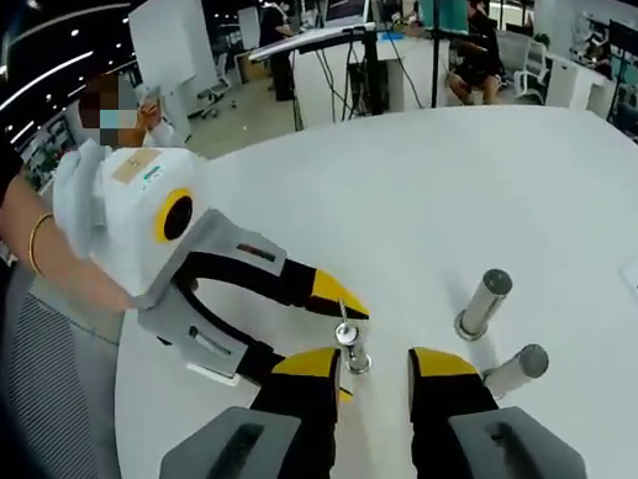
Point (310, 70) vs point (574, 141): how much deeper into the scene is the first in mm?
1279

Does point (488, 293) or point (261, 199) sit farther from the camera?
point (261, 199)

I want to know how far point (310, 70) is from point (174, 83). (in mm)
2246

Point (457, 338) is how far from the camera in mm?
165

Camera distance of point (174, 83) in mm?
2569

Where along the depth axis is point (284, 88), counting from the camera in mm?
3081

